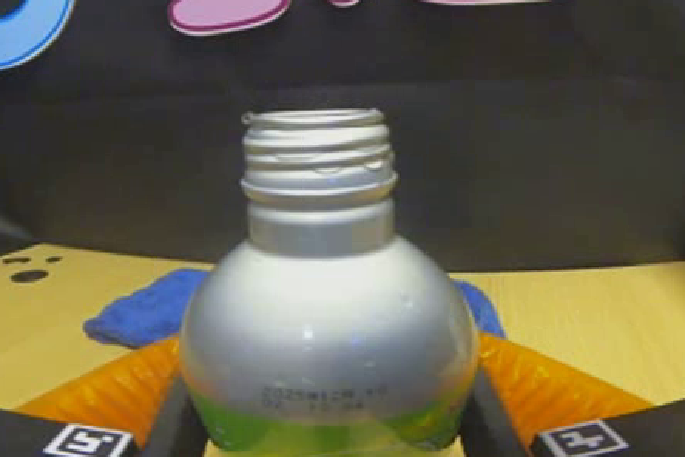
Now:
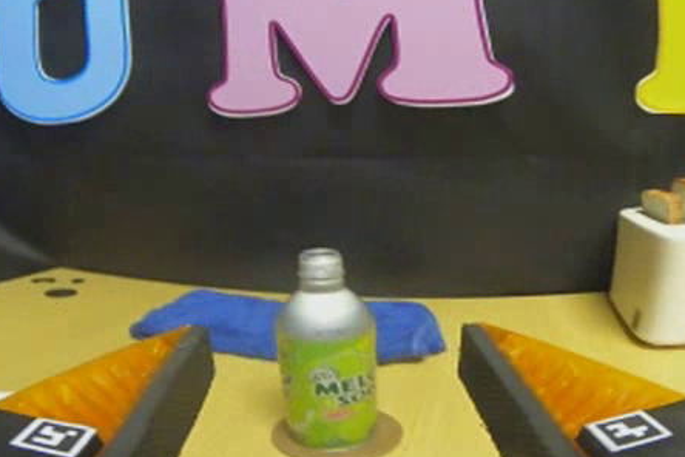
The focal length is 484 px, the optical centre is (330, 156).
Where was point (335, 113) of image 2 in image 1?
[340, 20]
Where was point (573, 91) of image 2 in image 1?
out of view
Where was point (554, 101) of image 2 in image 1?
[639, 3]
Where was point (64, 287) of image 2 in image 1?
[35, 269]
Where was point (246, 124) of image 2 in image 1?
[221, 44]
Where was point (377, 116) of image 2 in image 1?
[399, 23]
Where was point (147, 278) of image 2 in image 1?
[134, 254]
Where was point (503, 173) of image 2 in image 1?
[579, 101]
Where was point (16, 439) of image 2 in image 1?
on the gripper
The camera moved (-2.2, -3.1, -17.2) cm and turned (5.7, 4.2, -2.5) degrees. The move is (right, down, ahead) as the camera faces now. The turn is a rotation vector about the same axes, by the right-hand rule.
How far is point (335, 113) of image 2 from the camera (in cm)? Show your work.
Same point in image 1: (340, 20)
Lens distortion: too large to triangulate
Estimated depth ≈ 60.8 cm
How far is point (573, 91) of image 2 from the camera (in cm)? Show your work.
Same point in image 1: out of view, so can't triangulate
Estimated depth ≈ 54.8 cm
